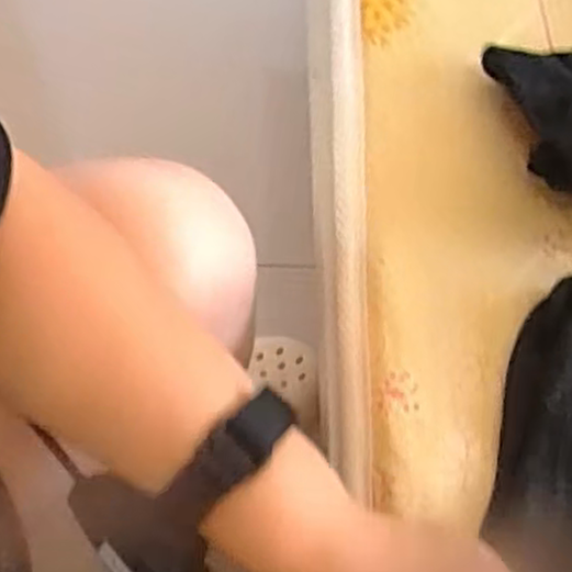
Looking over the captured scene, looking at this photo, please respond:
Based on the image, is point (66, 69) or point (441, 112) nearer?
point (441, 112)

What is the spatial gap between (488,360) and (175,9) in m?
0.938

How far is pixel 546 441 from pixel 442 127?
197 millimetres

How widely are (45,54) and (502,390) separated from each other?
3.228 ft

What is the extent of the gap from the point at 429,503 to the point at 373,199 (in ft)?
0.579

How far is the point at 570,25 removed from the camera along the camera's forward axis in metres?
0.515

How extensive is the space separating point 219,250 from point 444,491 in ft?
0.555

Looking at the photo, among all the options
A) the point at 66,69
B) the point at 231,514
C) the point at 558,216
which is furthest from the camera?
the point at 66,69

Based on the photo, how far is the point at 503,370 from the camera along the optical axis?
0.430 m

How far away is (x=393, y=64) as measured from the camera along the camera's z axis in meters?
0.506

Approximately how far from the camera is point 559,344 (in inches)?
16.55

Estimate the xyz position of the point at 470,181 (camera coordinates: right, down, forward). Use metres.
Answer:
(0.109, -0.060, 0.479)

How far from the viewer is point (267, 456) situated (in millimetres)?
324

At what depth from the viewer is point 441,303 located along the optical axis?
0.444 m

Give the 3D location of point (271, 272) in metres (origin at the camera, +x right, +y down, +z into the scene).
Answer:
(-0.016, -0.014, 0.929)

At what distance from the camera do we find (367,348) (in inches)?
17.21

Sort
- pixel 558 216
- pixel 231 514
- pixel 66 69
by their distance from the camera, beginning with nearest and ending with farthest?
pixel 231 514 < pixel 558 216 < pixel 66 69

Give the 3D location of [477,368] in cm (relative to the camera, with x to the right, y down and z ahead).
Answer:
(10.3, 4.5, 43.0)

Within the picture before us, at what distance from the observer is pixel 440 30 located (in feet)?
1.681

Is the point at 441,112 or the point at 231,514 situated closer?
the point at 231,514

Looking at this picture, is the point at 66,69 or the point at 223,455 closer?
the point at 223,455

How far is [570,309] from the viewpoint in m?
0.423

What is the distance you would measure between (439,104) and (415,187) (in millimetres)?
57
